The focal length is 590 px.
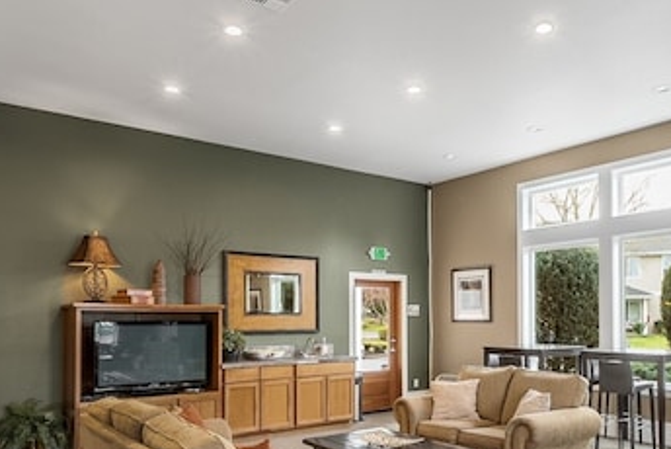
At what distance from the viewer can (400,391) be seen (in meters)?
8.62

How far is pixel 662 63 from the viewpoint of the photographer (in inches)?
192

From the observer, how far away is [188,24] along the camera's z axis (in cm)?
465

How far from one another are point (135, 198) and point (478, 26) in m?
4.35

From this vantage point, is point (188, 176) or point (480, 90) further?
point (188, 176)

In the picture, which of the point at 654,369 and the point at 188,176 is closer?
the point at 654,369

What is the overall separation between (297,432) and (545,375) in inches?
134

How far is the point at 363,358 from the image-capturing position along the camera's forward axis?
27.7ft

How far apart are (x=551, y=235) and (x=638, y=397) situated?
2.34m

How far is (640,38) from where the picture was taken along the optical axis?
447 centimetres

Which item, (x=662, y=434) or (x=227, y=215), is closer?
(x=662, y=434)

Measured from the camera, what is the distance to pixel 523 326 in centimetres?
764

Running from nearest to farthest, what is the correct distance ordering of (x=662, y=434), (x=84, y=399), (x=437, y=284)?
(x=662, y=434)
(x=84, y=399)
(x=437, y=284)

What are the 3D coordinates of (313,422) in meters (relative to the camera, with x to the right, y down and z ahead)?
(-0.27, 2.49, 7.25)

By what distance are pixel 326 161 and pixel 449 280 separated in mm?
2547

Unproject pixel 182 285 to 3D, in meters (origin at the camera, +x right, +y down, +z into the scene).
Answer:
(-1.76, 0.75, 7.20)

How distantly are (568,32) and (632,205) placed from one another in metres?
3.07

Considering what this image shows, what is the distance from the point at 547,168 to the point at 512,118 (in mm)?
1579

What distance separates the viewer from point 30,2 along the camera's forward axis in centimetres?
445

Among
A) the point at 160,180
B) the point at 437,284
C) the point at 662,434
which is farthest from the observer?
the point at 437,284

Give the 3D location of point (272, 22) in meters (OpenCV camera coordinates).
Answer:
(-0.42, -1.41, 4.55)

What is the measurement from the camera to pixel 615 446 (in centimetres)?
584

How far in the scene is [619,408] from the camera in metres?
5.95
